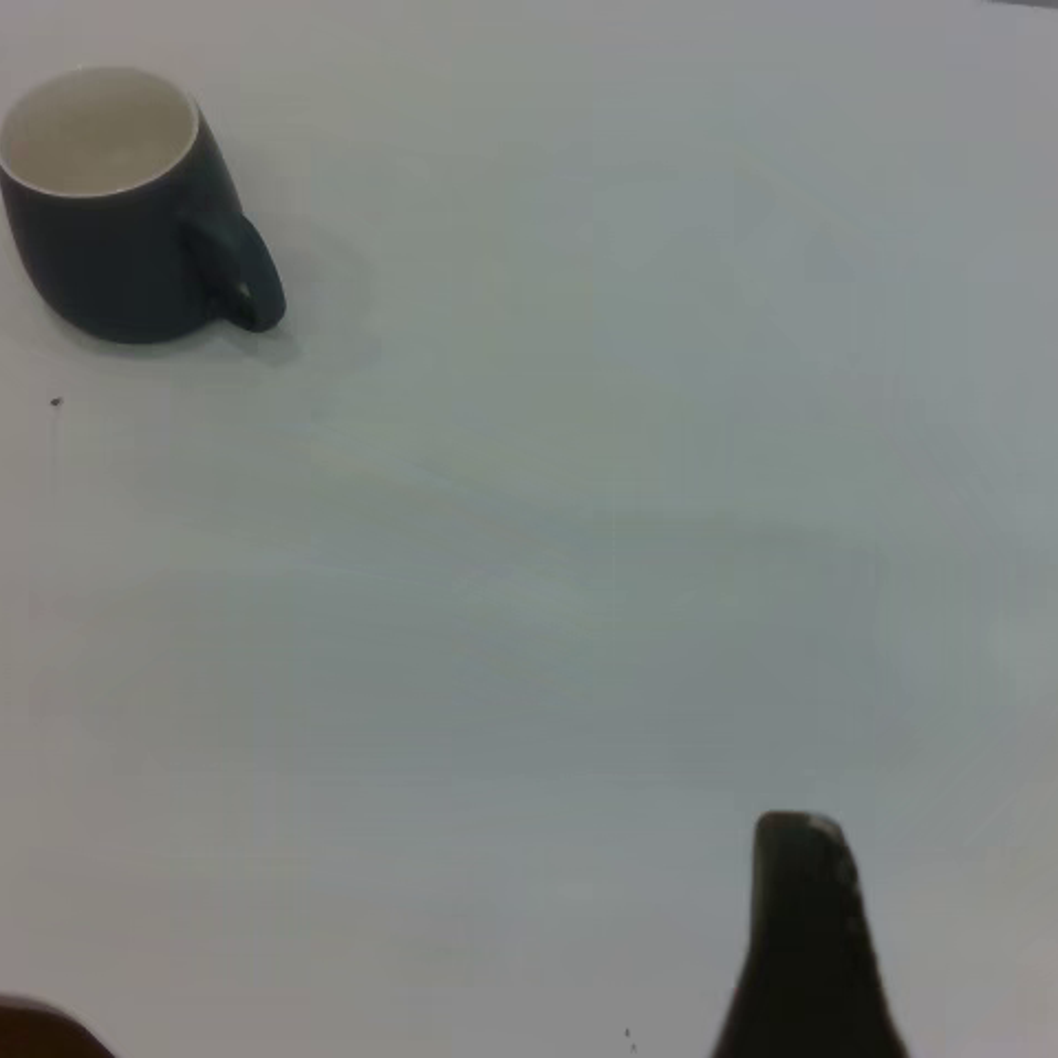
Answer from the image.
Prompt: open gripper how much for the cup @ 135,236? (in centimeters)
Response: About 9.4 cm.

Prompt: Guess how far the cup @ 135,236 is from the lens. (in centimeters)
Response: About 53.7 cm.

